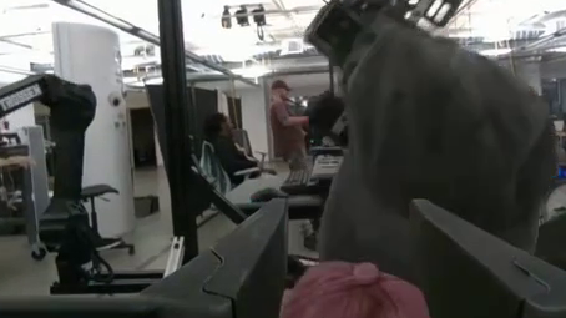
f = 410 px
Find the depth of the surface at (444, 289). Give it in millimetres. 83 millimetres, roughly.
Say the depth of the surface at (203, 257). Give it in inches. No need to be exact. That's 3 inches.
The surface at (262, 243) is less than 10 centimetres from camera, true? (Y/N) Y
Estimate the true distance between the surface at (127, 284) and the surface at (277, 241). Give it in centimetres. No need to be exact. They're about 79 centimetres apart.
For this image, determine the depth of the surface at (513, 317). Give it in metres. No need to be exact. 0.06 metres from the camera.
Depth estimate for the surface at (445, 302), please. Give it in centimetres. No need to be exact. The depth is 8 centimetres.
